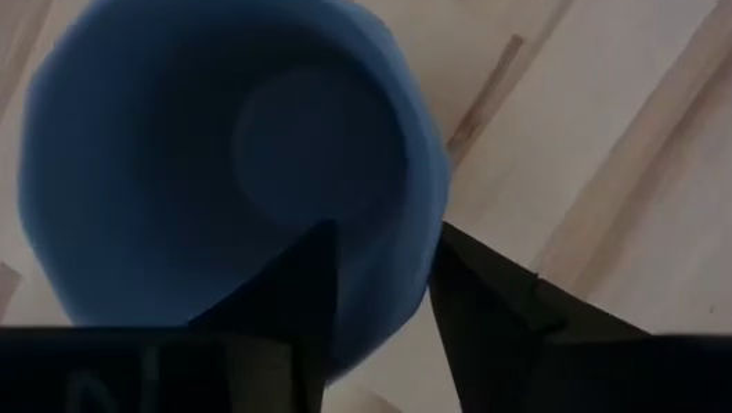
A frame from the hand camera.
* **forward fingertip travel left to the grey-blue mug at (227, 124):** 7.0 centimeters.
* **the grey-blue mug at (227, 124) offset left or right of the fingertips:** Left: 5.6 centimeters.
